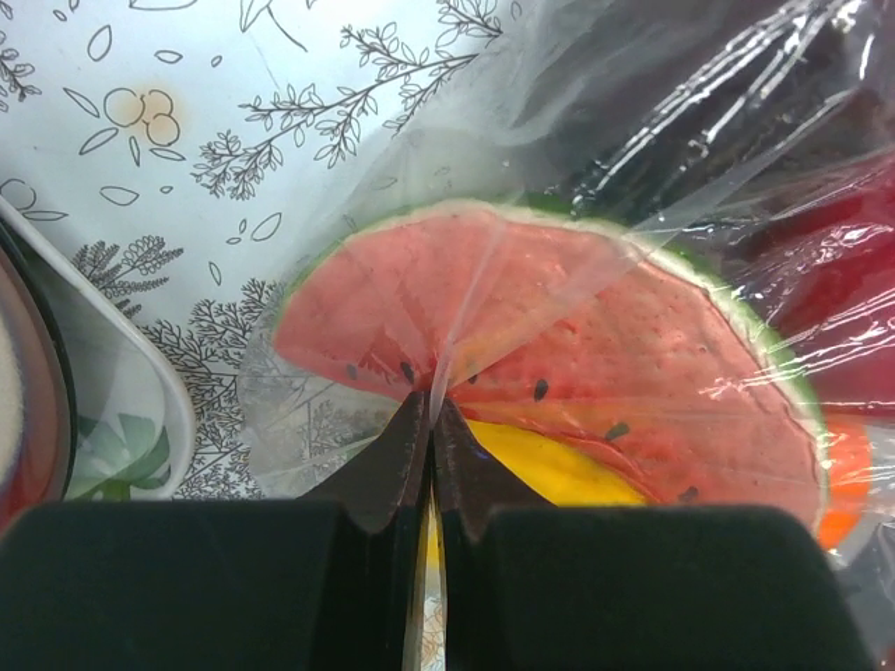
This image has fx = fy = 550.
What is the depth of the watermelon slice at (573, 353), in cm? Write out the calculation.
True size ~ 5.5 cm
Edges: (543, 434), (621, 227)
Size in the image = sqrt((621 - 543)**2 + (434 - 227)**2) = 221 px
Depth = focal length * true size / size in the image = 550 * 5.5 / 221 = 13.7 cm
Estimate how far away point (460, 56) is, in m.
0.149
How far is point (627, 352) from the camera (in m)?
0.132
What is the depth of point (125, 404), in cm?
17.1
